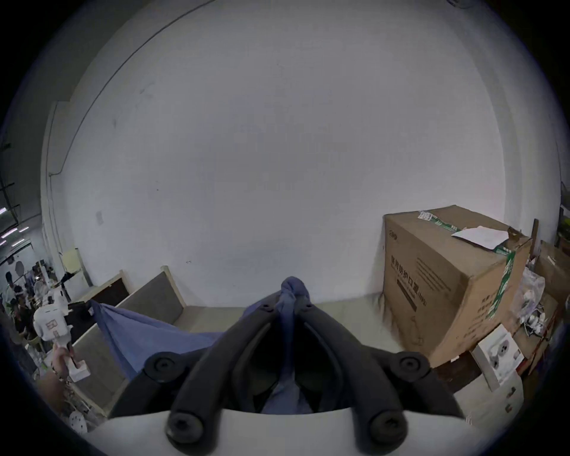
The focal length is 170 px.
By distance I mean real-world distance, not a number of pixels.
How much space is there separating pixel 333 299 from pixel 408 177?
843mm

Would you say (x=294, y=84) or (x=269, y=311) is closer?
(x=269, y=311)

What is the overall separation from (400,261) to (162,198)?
1.442 metres

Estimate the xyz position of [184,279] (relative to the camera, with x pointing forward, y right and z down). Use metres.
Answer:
(1.114, -0.774, 0.397)

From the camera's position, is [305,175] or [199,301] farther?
[199,301]

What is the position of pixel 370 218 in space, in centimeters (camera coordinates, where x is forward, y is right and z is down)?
(80.8, 44.8, -5.2)

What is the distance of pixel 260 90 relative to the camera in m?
0.685

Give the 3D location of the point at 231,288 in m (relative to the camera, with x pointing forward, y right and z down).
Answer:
(1.060, -0.363, 0.410)

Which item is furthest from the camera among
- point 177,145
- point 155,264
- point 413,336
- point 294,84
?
point 155,264

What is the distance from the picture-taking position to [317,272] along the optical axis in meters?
0.938

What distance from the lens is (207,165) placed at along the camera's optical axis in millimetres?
842

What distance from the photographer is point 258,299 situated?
41.53 inches

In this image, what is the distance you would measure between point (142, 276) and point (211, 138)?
146.3 cm

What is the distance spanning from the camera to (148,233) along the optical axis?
41.41 inches

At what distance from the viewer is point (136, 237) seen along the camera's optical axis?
1093 millimetres

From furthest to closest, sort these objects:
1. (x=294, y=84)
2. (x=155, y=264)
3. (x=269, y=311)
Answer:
1. (x=155, y=264)
2. (x=294, y=84)
3. (x=269, y=311)

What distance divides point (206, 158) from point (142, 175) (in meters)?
0.623

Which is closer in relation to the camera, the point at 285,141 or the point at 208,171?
the point at 285,141

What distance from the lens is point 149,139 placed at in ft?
2.732

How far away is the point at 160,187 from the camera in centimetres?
92.3

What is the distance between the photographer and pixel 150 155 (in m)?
0.867

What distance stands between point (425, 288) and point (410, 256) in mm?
155

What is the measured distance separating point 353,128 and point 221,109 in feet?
2.324
